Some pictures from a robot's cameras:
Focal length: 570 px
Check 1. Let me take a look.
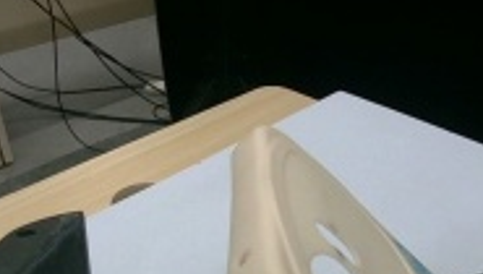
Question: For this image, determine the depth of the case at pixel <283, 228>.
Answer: Estimated at 10.1 cm.

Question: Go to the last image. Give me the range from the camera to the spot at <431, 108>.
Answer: Roughly 114.1 cm.

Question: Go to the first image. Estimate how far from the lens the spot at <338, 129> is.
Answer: It's roughly 52.4 cm from the lens.

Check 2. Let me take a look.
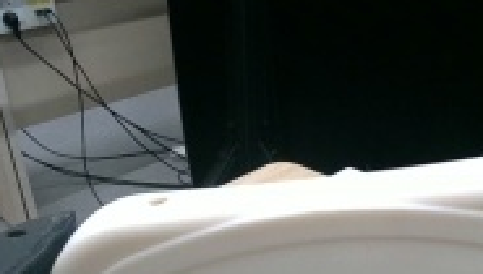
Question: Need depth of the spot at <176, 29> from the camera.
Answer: Roughly 134.3 cm.

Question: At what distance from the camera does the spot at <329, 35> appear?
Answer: About 127.2 cm from the camera.

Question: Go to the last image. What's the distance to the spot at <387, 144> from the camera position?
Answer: It's roughly 123.6 cm from the lens.

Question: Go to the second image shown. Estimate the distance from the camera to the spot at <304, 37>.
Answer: Roughly 133.2 cm.

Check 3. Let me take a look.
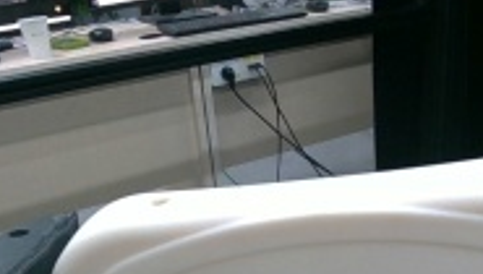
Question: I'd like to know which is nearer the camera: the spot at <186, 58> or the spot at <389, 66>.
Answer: Closer: the spot at <186, 58>

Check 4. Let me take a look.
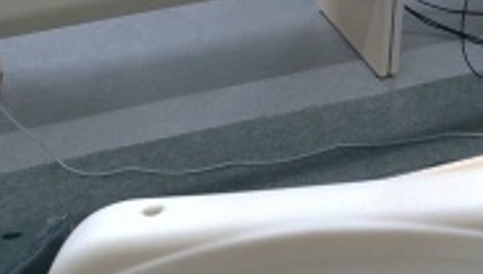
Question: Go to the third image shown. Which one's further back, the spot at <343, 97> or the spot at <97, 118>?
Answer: I'd go with the spot at <343, 97>.

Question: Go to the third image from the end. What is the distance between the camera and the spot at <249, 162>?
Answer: I'd say 151.5 cm.

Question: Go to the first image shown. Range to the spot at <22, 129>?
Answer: Depth: 193.2 cm.

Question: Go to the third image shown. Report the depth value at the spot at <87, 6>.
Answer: Approximately 184.7 cm.

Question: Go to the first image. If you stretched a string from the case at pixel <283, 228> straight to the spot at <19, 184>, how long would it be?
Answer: I get 169.1 cm.

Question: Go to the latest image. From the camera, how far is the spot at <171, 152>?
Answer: 156.4 cm from the camera.

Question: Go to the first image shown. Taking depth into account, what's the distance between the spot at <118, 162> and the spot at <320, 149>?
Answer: Around 18.0 cm.

